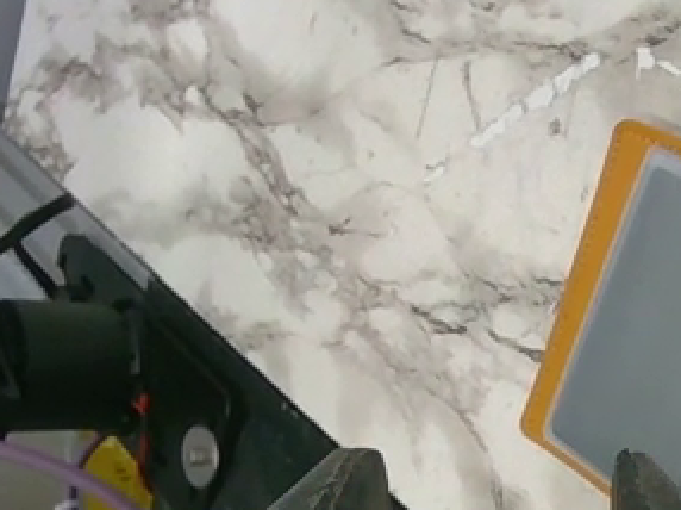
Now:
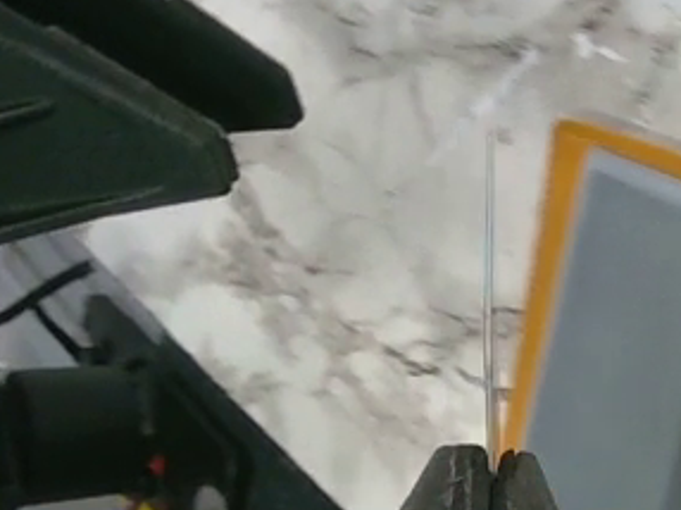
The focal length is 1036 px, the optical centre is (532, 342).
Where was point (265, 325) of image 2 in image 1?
[276, 278]
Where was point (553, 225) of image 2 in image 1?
[607, 209]
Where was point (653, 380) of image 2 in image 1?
out of view
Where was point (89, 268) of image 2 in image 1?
[63, 206]
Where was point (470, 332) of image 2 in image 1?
[503, 298]
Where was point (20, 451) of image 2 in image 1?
[14, 369]
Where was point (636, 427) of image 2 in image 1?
[673, 388]
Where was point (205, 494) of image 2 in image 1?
[196, 433]
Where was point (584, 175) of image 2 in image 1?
[644, 169]
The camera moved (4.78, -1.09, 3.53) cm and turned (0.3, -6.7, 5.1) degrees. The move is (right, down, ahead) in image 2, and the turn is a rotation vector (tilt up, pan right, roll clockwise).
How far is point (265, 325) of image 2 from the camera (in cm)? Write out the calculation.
In image 1: (276, 278)
Lens distortion: small
With the camera's turn undone = (276, 278) rotated by (-0.3, 6.7, -5.1) degrees = (397, 302)
Parallax in x = 397 − 265 = 132 px
Pixels from centre = 397 − 532 = -135 px
Depth = (focal length × move right − pixels from centre × move ahead) ÷ parallax = (1036 × 4.78 − (-135) × 3.53) ÷ 132 = (4952.08 − (-476.55)) ÷ 132 = 5428.63 ÷ 132 = 41.1 cm
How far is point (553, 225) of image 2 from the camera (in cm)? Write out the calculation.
In image 1: (607, 209)
Lens distortion: small
With the camera's turn undone = (607, 209) rotated by (-0.3, 6.7, -5.1) degrees = (718, 201)
Parallax in x = 718 − 553 = 165 px
Pixels from centre = 718 − 532 = 186 px
Depth = (focal length × move right − pixels from centre × move ahead) ÷ parallax = (1036 × 4.78 − 186 × 3.53) ÷ 165 = (4952.08 − 656.58) ÷ 165 = 4295.5 ÷ 165 = 26.0 cm
